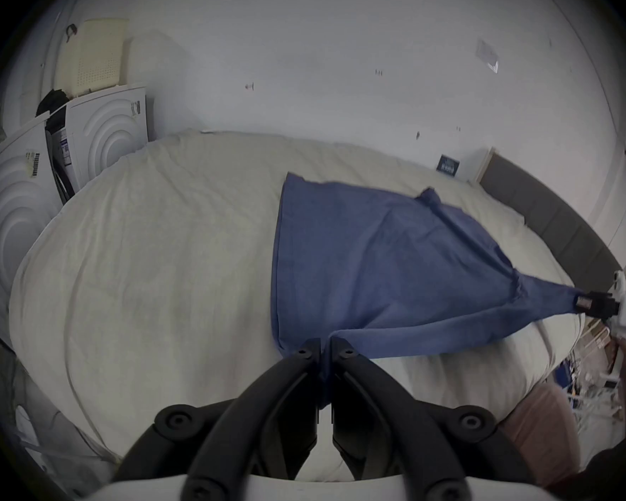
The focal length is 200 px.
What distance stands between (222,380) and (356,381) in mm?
167

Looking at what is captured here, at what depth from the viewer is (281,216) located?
0.362m

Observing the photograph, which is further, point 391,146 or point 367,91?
point 391,146

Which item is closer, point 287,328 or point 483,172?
point 287,328

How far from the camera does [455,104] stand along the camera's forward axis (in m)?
0.801

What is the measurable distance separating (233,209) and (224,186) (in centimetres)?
10.7

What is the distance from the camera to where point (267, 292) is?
25.0 cm

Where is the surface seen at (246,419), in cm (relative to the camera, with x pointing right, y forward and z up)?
(-2.1, 4.5, -5.1)

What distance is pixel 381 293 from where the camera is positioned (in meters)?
0.273

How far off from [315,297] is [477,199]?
1.049m

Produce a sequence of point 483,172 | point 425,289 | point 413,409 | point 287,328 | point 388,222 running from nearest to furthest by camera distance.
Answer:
point 413,409
point 287,328
point 425,289
point 388,222
point 483,172

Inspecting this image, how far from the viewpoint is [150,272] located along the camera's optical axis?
23.1 centimetres

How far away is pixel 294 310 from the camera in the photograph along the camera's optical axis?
234 mm

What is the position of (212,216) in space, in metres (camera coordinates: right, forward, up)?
(-0.183, 0.336, 0.061)

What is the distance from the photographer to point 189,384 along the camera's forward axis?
0.152 m

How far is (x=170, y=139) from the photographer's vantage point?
0.692 metres

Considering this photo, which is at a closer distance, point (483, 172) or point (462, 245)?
point (462, 245)

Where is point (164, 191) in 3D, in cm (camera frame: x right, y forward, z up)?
(-34.5, 37.4, 13.5)

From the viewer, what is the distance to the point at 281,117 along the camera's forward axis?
923mm

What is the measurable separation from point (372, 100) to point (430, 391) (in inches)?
47.23

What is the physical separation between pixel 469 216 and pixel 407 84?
0.836 m

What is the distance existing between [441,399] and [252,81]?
1.304 meters

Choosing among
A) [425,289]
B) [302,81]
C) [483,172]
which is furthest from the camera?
[483,172]
